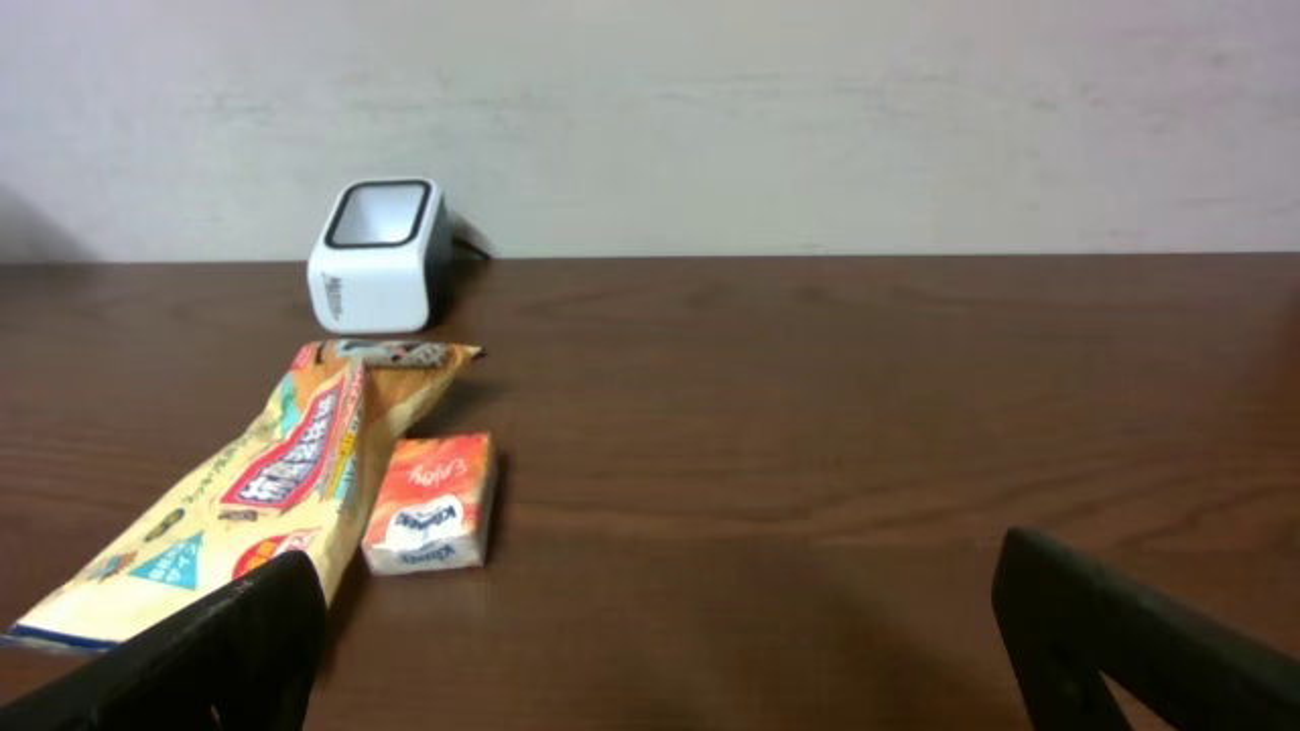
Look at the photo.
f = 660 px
If every pixel's y were replaced by height minus y, which side would the small orange box at pixel column 427, row 535 land on, left or right?
Left.

After a quarter turn to the right, which edge would the yellow snack bag at pixel column 277, row 496 be closer to, the top or bottom?
Top.

Ignoring the half of the frame that the white barcode scanner is in, which half remains to look at, left or right?
Right.

